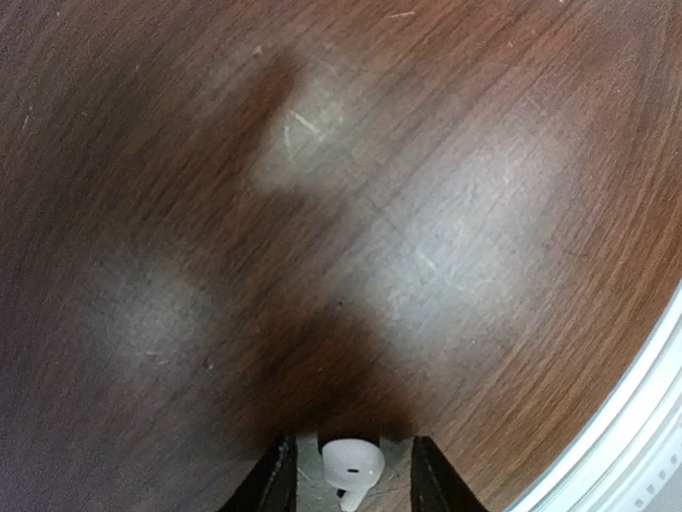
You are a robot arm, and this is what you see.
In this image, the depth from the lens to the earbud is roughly 9 centimeters.
